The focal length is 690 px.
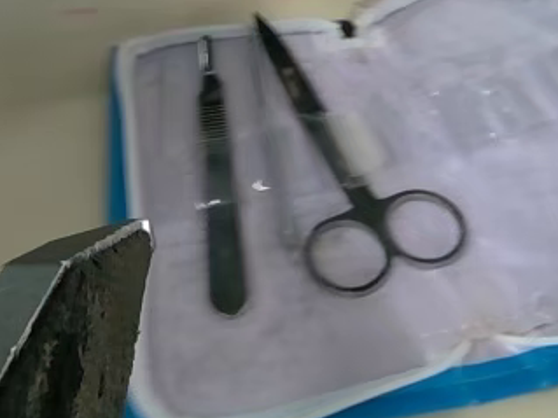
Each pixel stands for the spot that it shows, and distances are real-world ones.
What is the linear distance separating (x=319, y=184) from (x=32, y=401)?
0.145m

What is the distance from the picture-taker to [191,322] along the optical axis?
0.170m

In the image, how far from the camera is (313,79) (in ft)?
0.784

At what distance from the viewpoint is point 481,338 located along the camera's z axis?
0.538 feet

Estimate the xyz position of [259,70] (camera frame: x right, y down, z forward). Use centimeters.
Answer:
(-0.7, -4.9, 24.3)

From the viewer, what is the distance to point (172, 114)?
0.754ft

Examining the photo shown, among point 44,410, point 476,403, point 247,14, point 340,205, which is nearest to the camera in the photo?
point 44,410

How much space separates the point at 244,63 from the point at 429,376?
0.135 m

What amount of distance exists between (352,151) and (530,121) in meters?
0.057

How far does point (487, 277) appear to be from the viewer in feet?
0.580

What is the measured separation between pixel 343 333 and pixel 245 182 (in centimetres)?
5.9

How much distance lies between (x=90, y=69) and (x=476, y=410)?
187 mm

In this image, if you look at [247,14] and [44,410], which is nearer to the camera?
[44,410]

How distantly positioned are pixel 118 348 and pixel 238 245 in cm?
10.2

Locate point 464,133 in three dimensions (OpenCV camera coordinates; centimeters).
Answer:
(5.8, -2.4, 21.1)

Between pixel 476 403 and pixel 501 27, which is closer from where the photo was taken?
pixel 476 403

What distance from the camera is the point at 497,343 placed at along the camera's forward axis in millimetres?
162

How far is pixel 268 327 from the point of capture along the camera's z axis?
16.9 centimetres

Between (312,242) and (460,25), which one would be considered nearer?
(312,242)

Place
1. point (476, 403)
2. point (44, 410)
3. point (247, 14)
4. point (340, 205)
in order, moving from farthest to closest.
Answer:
point (247, 14) → point (340, 205) → point (476, 403) → point (44, 410)

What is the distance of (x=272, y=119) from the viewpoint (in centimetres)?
22.4

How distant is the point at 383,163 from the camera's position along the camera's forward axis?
0.208 meters

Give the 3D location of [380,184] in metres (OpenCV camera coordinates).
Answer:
(0.030, -0.007, 0.201)
